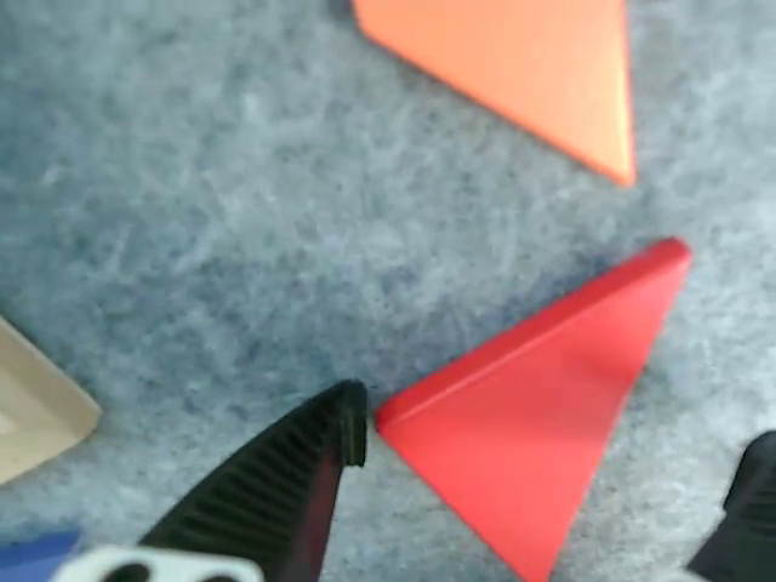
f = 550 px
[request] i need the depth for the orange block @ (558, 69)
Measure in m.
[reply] 0.080
